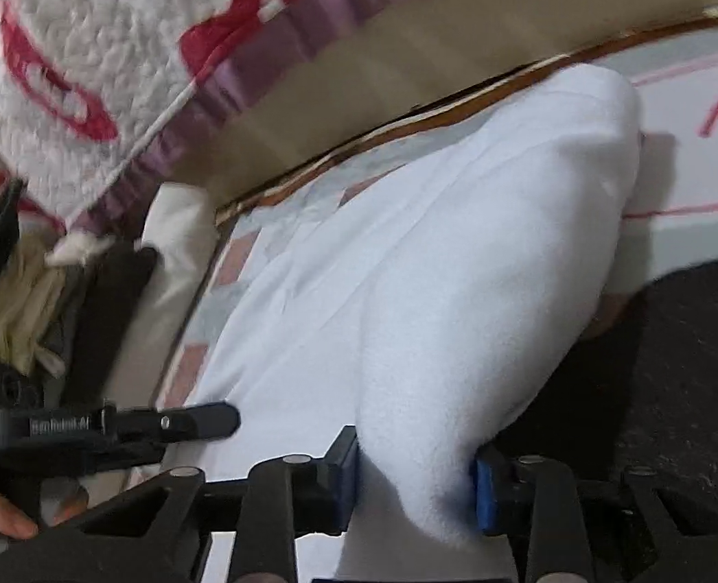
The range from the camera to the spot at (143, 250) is 52 centimetres.
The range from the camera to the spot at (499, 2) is 26 centimetres.
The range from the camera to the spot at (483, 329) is 13 centimetres.
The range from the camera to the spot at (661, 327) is 16 centimetres.
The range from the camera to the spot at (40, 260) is 46 centimetres.
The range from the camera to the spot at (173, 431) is 24 centimetres.
